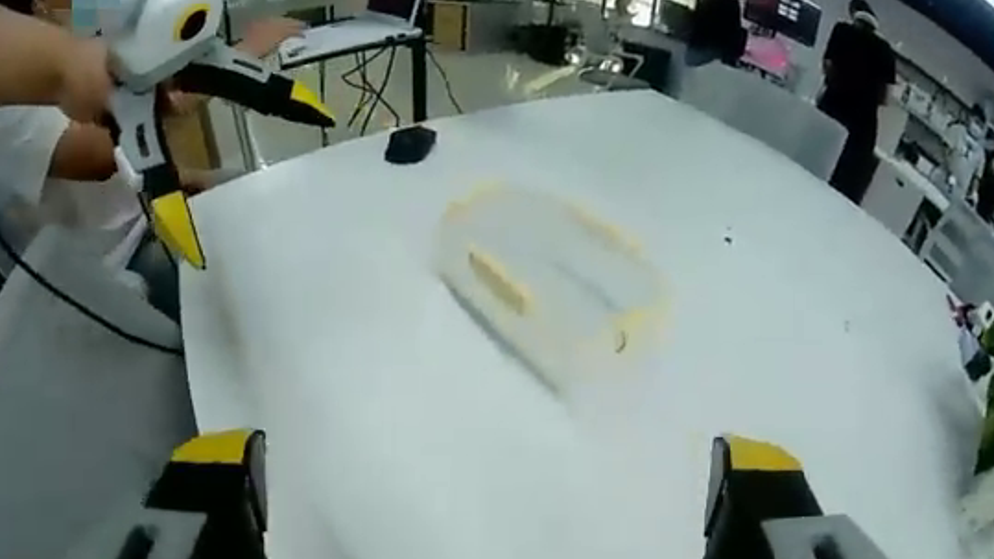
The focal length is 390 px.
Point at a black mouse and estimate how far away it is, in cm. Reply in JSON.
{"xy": [412, 142], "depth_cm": 53.0}
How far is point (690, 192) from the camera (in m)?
0.522
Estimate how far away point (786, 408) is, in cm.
24.5
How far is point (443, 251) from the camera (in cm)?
38.7
